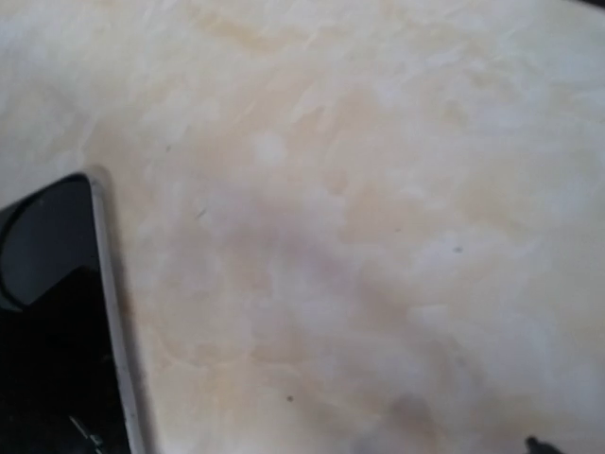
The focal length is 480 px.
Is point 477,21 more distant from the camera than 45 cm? nope
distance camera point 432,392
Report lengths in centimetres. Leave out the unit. 14.2
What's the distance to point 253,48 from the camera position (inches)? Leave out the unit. 8.3
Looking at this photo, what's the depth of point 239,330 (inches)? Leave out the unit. 6.5
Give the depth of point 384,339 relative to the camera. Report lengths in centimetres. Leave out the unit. 15.2
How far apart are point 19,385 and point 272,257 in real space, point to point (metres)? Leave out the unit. 0.114
